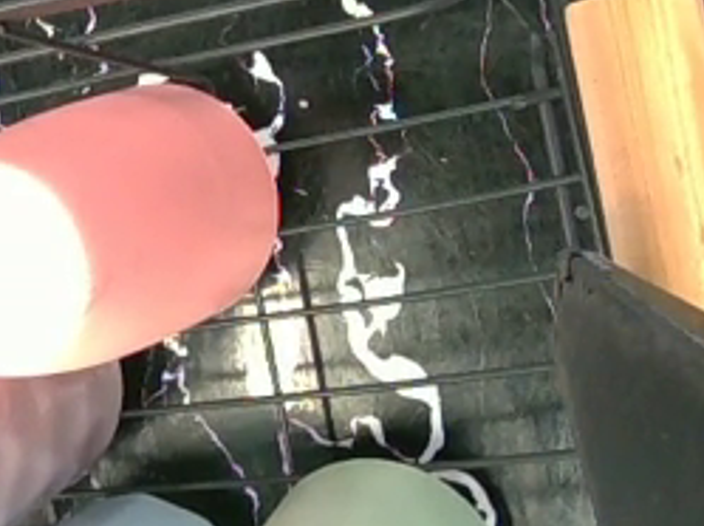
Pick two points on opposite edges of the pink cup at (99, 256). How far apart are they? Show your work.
Physical size ~ 6.5 cm
Endpoints: (51, 111), (131, 352)
Size in pixels = sqrt((131 - 51)**2 + (352 - 111)**2) = 254 px
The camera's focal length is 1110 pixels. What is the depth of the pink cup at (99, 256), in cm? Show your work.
Depth = focal length * physical size / size in pixels = 1110 * 6.5 / 254 = 28.4 cm
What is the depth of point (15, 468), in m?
0.31
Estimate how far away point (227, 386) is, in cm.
38.2
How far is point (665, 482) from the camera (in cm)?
11.0
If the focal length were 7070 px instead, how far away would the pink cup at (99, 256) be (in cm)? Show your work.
Depth = focal length * physical size / size in pixels = 7070 * 6.5 / 254 = 180.9 cm
